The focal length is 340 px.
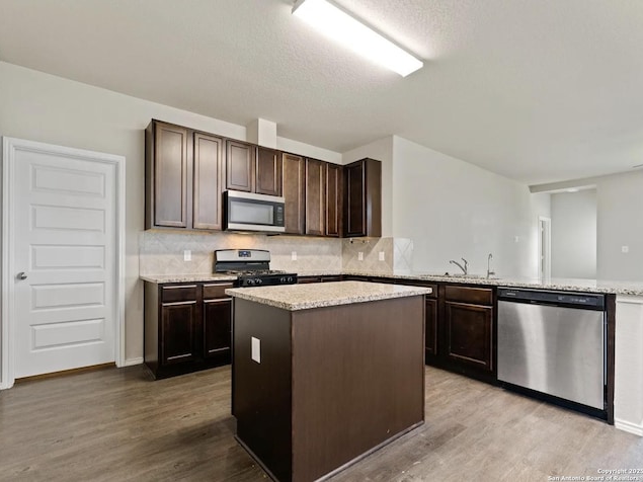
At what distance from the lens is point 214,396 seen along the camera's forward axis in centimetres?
266

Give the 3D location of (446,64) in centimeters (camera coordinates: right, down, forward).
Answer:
(101, -143, 273)

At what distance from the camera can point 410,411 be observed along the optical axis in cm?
215

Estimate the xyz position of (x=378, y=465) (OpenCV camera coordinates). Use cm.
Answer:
(30, 120, 180)

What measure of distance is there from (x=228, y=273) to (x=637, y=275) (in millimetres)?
6927

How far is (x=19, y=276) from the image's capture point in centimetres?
291

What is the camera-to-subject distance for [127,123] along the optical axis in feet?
11.2

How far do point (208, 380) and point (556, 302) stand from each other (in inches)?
115

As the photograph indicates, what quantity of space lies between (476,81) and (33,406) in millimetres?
4385

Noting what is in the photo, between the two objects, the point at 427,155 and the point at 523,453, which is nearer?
the point at 523,453

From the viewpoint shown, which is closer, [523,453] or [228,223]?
[523,453]

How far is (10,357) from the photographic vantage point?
9.30 ft

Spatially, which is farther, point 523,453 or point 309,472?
point 523,453

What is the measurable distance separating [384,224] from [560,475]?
3.12 m

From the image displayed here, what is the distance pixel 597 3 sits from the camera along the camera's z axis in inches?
80.0

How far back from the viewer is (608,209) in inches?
246

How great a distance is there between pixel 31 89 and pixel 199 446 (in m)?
3.29

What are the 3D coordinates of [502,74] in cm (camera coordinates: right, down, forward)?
(154, -142, 286)

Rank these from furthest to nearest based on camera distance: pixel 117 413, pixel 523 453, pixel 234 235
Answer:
pixel 234 235 > pixel 117 413 > pixel 523 453

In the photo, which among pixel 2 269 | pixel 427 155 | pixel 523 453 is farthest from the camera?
pixel 427 155

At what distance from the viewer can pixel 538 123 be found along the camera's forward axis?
393cm

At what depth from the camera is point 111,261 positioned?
336 cm

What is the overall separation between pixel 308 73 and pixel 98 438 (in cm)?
304
